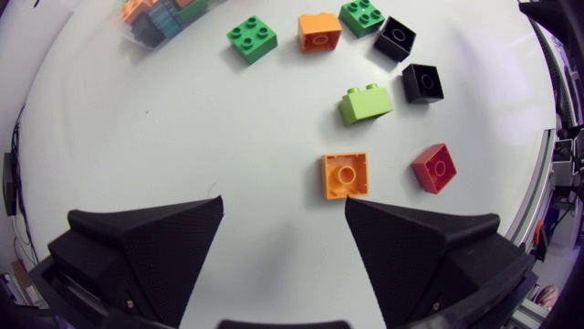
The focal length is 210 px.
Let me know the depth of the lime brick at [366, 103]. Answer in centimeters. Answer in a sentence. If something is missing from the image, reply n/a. The camera is separated from the lime brick at [366, 103] by 13.4 cm.
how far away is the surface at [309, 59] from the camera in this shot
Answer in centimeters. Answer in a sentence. Looking through the camera, the surface at [309, 59] is about 16.8 cm away.
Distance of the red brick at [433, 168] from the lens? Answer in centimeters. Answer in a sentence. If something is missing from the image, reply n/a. The red brick at [433, 168] sits 14.3 cm from the camera.
